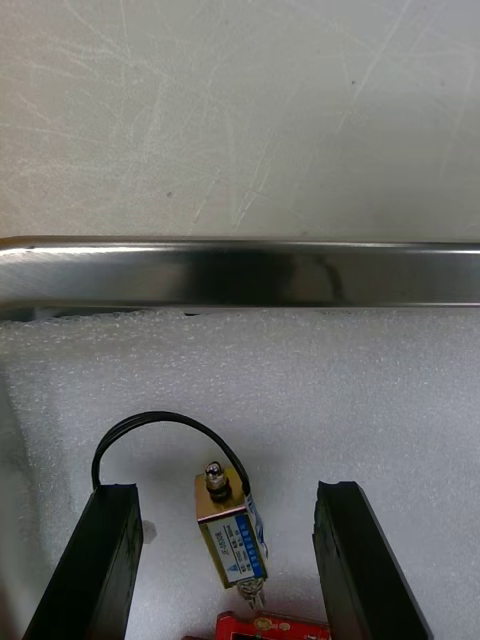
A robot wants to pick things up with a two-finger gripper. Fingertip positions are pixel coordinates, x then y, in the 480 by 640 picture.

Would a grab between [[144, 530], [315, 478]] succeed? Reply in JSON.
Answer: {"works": true}

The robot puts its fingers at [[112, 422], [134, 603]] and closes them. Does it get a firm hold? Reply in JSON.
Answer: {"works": false, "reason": "misses"}

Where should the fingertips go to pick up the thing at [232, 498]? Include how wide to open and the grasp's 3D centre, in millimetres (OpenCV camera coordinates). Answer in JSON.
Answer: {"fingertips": [[169, 525], [290, 491]], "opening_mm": 37, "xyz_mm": [0, 58, 114]}

